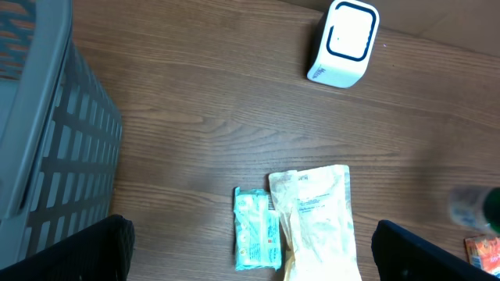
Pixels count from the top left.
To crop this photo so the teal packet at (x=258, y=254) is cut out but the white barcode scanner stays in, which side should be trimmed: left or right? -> left
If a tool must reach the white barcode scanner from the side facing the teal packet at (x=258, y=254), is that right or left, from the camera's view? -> left
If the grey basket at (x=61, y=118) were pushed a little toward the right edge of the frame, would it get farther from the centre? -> no
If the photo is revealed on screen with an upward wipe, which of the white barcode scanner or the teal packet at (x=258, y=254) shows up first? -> the teal packet
